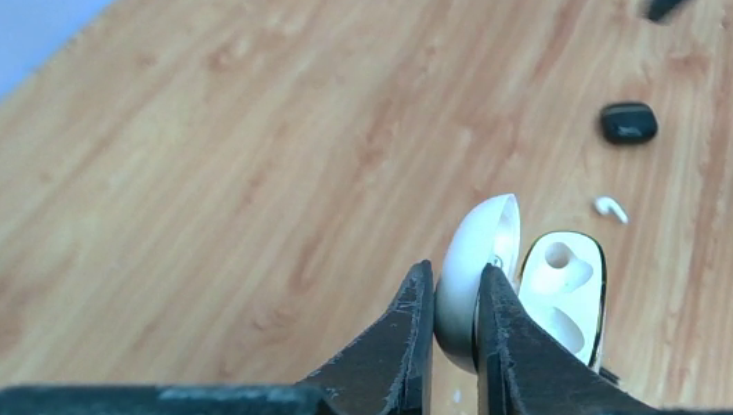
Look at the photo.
Q: In this picture, how far from the camera is the lid @ x=484, y=246? Tell me briefly.
A: Roughly 0.14 m.
Q: Need the farther of the point at x=155, y=349 and the point at x=327, y=13 from the camera. Answer in a sentence.
A: The farther one is the point at x=327, y=13.
Q: Report the depth value at the point at x=347, y=174. Tell me briefly.
A: Depth: 0.54 m.
